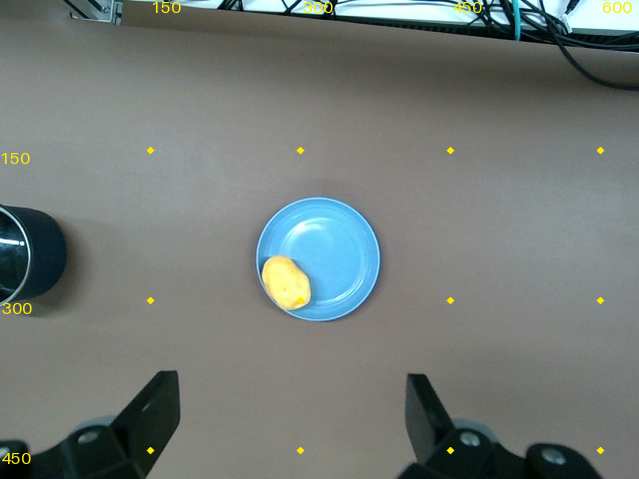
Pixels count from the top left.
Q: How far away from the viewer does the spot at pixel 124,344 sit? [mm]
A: Around 671 mm.
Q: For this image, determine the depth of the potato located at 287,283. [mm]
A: Close to 593 mm.
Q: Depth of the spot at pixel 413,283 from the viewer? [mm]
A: Roughly 637 mm from the viewpoint.
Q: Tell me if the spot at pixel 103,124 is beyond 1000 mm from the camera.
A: No
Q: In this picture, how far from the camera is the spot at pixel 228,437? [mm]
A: It's about 659 mm away.
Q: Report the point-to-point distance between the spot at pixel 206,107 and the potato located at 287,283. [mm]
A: Around 334 mm, point to point.
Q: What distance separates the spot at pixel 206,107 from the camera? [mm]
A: 659 mm or so.
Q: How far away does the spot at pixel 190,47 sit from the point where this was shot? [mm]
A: Depth: 660 mm.
